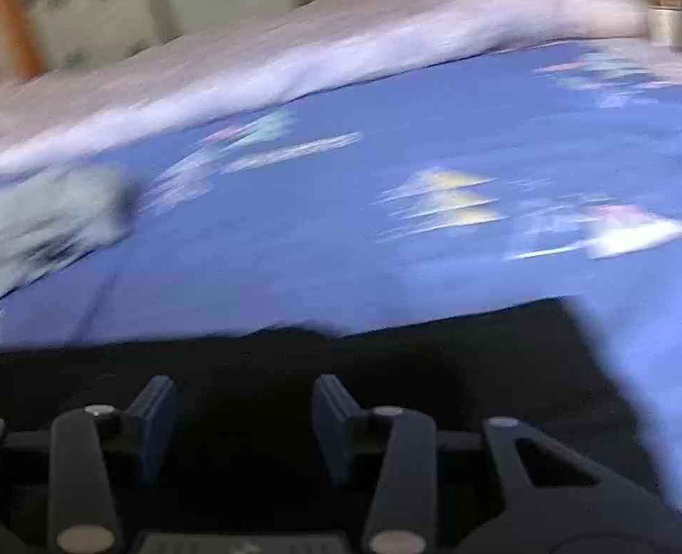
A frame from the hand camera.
Report the depth value at pixel [26, 296]. (in m)
0.487

State how much farther from the camera pixel [264, 151] is than pixel [577, 295]. (in m)
0.380

In three-dimensional space, how far apart are pixel [333, 269] and pixel [111, 245]? (in m)
0.285

Find which of pixel [484, 13] and pixel [111, 245] lies farther from the camera.
pixel [484, 13]

What's the 3D distance pixel [264, 151] to pixel [26, 296]? (in m)
0.364

